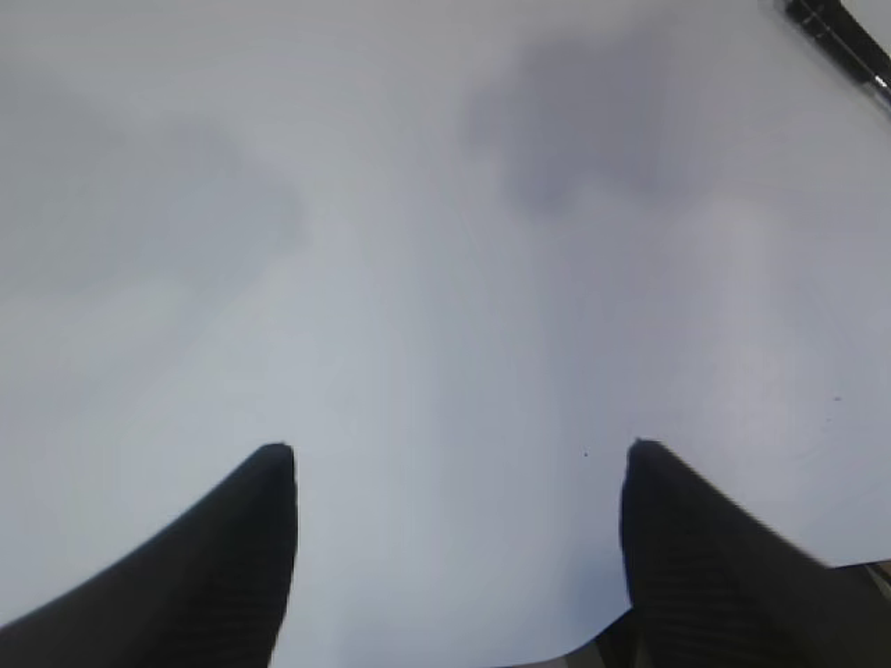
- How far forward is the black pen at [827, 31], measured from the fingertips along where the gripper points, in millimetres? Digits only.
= 185
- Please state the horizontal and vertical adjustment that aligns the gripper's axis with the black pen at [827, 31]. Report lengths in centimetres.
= 14.3 right, 7.8 up
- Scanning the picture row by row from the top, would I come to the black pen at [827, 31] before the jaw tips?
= yes
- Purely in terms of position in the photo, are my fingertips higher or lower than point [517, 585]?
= higher
